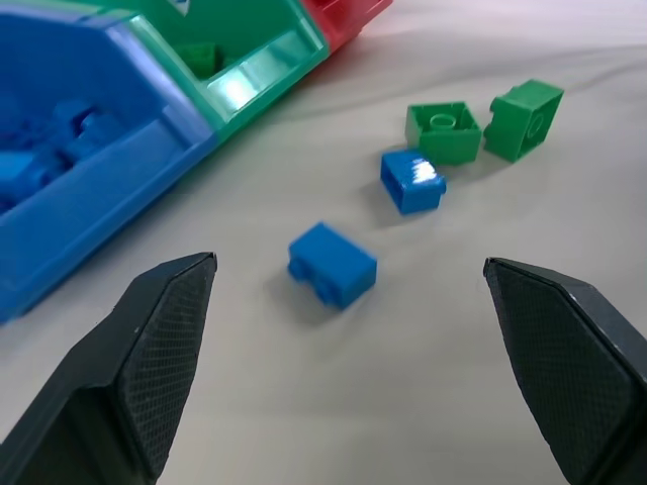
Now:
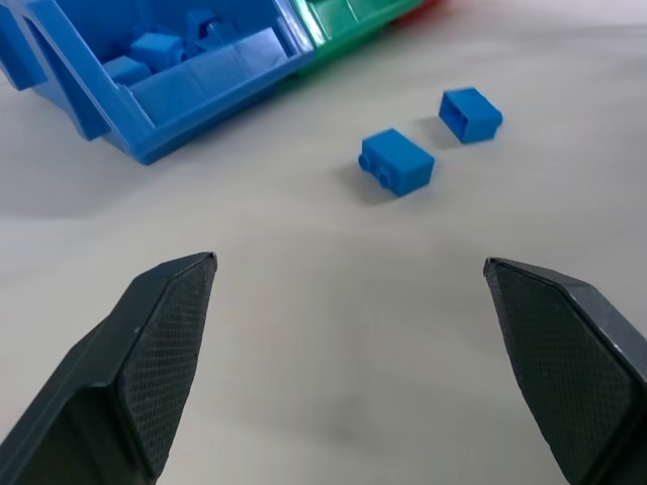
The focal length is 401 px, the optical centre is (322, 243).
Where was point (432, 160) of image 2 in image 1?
[374, 262]
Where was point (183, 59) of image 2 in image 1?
[45, 182]
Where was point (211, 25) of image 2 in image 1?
[86, 121]
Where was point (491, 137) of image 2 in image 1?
[436, 207]
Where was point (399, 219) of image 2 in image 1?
[349, 342]
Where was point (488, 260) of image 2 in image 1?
on the gripper
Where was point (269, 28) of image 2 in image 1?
[157, 121]
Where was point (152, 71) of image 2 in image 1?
[7, 204]
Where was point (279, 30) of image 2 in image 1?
[169, 122]
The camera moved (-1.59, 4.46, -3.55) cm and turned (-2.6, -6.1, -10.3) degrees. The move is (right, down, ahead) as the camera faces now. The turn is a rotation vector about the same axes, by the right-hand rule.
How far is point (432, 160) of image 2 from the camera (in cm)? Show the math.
Match in image 1: (374, 262)
Lens distortion: small
Without the rotation = (374, 262) rotated by (2.6, 6.1, 10.3) degrees = (415, 257)
Parallax in y = 257 − 160 = 97 px
Pixels from centre = 257 − 243 = 14 px
Depth = (focal length × move down − pixels from centre × move ahead) / parallax = (401 × 4.46 − 14 × (-3.55)) / 97 = (1788.46 − (-49.7)) / 97 = 1838.16 / 97 = 19.0 cm
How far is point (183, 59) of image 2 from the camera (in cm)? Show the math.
Match in image 1: (45, 182)
Lens distortion: small
Without the rotation = (45, 182) rotated by (2.6, 6.1, 10.3) degrees = (117, 125)
Parallax in x = 117 − 183 = -66 px
Pixels from centre = 117 − 322 = -205 px
Depth = (focal length × move right − pixels from centre × move ahead) / parallax = (401 × (-1.59) − (-205) × (-3.55)) / (-66) = (-637.59 − 727.75) / (-66) = -1365.34 / (-66) = 20.7 cm
